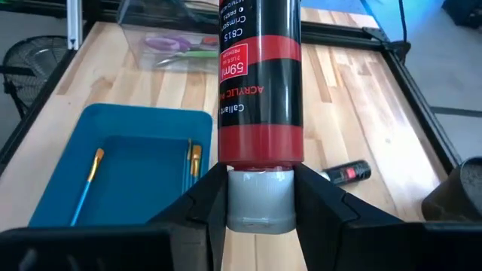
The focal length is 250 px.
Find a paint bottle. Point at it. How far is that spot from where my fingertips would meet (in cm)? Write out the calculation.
Where the fingertips would meet: pixel (263, 175), depth ≈ 10.9 cm
Paint bottle: pixel (260, 114), depth ≈ 8.4 cm
Forward = object depth − fingertip depth = 8.4 − 10.9 = -2.5 cm
Right of the fingertips ≈ -0.4 cm
Down from the fingertips ≈ -2.5 cm
Total distance = √(forward² + right² + down²) = √((-2.5)² + (-0.4)² + (-2.5)²) = 3.6 cm
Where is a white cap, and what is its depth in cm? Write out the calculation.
Location: (261, 214)
Edges: (261, 172), (261, 232)
Span in pixels = 232 − 172 = 60 px
Real span ≈ 2.1 cm
Depth = focal length × real span / span in pixels = 250 × 2.1 / 60 = 8.8 cm
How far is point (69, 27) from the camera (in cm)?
50.5
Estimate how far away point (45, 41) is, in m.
0.910
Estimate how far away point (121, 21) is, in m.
0.428
